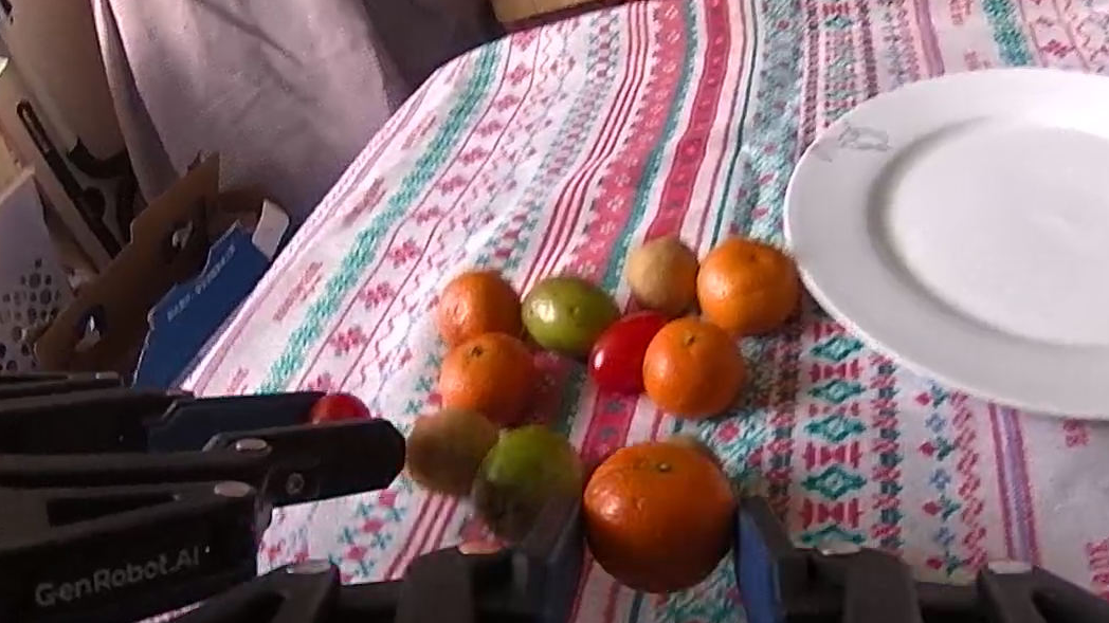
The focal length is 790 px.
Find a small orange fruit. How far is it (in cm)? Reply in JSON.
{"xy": [657, 507], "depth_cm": 13.6}
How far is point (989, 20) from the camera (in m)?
0.391
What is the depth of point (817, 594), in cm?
9.6
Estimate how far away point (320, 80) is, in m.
0.587
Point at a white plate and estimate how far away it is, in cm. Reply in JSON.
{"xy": [1075, 244], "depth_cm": 24.7}
